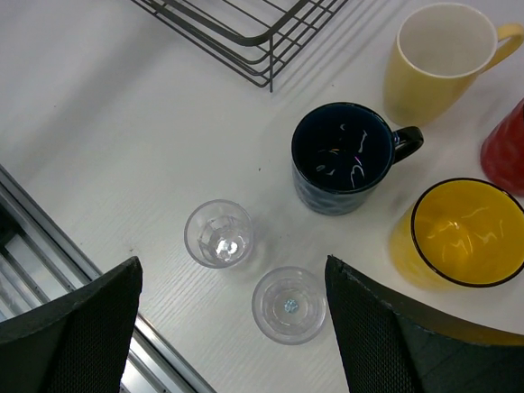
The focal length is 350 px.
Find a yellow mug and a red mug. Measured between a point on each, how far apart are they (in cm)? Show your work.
Yellow mug: at (447, 41), depth ≈ 32.8 cm
Red mug: at (503, 151), depth ≈ 32.6 cm
Gap across the image ≈ 11.6 cm
Depth gap = 32.8 - 32.6 = 0.2 cm
Straight-line distance = √(gap across the image² + depth gap²) = √(11.6² + 0.2²) = 11.6 cm
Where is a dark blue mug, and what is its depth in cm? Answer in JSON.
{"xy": [344, 147], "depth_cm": 36.1}
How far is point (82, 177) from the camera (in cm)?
43.5
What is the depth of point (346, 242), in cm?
36.7
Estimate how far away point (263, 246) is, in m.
0.378
